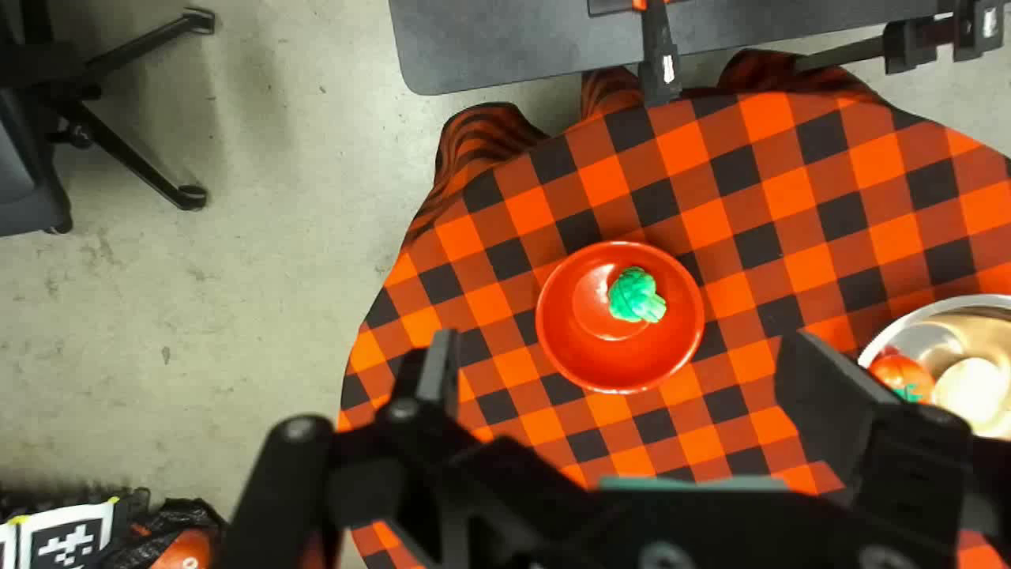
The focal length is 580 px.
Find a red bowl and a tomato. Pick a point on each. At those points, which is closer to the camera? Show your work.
Red bowl: at (609, 367), depth ≈ 63.6 cm
Tomato: at (899, 374), depth ≈ 57.4 cm
Comparison: 57.4 < 63.6
Closer to the camera: tomato
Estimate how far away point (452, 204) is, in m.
0.645
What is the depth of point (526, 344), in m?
0.676
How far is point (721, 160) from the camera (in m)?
0.580
